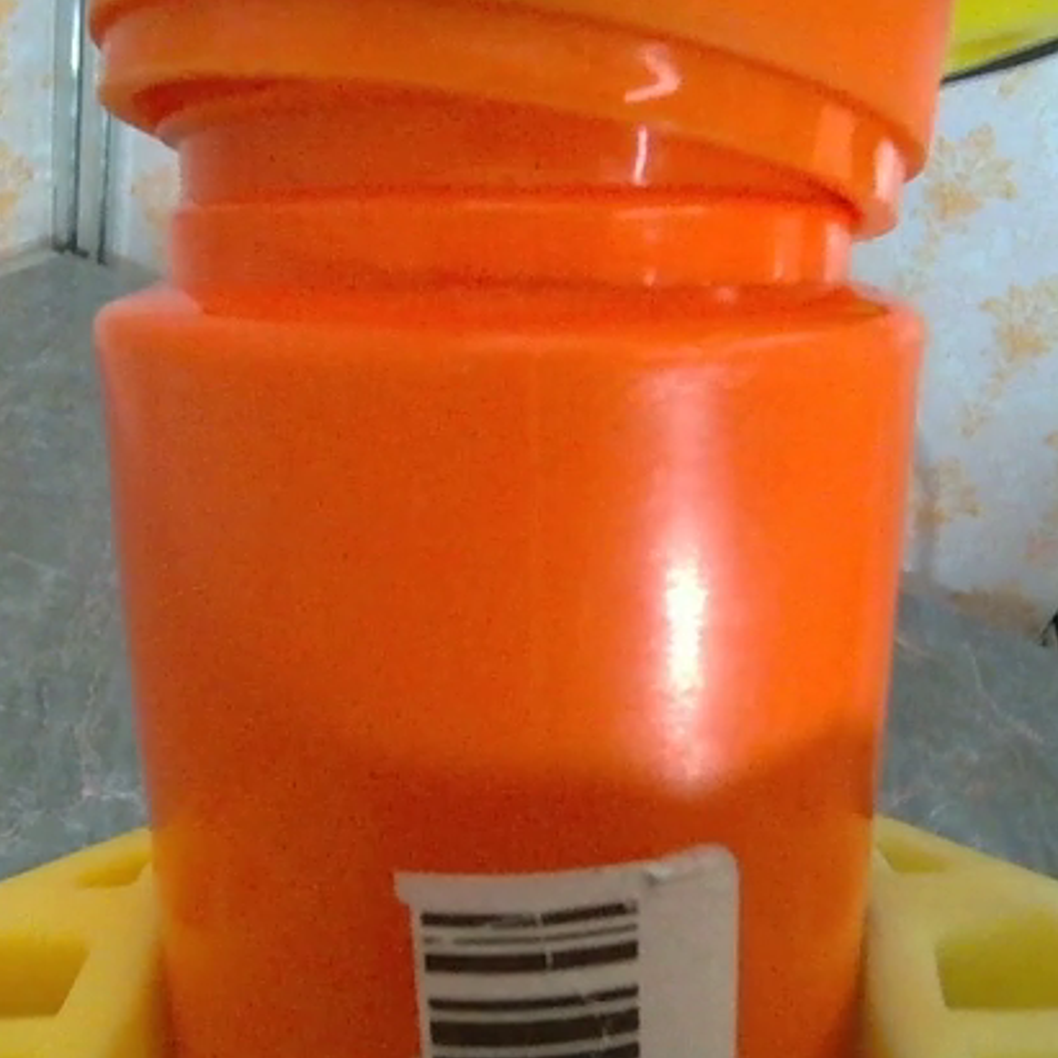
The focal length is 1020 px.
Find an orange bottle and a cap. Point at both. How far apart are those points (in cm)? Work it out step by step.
Orange bottle: pixel (510, 598), depth ≈ 4.9 cm
Cap: pixel (523, 29), depth ≈ 4.7 cm
Offset across the image ≈ 2.7 cm
Depth offset = 4.9 - 4.7 = 0.2 cm
Distance = √(offset across the image² + depth offset²) = √(2.7² + 0.2²) = 2.7 cm
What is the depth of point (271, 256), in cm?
5.2
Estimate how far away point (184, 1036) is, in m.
0.07
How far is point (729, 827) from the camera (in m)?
0.06
